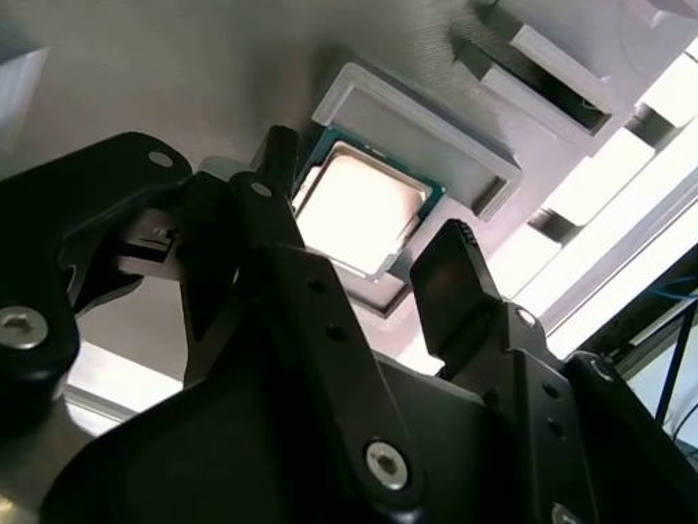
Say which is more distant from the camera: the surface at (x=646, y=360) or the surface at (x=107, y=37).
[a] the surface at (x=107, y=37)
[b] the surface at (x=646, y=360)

b

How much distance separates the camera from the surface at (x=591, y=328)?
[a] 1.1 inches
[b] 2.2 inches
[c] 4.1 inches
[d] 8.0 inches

d

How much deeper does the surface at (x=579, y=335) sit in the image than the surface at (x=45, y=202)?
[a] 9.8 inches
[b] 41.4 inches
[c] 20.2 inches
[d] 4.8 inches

d

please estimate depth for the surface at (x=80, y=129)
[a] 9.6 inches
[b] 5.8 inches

b

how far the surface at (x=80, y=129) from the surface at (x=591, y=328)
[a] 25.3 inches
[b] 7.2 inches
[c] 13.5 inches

b

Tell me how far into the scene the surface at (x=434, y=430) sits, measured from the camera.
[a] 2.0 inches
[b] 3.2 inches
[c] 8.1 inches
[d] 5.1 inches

b

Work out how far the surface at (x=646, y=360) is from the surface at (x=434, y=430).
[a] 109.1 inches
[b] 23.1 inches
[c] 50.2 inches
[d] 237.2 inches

c

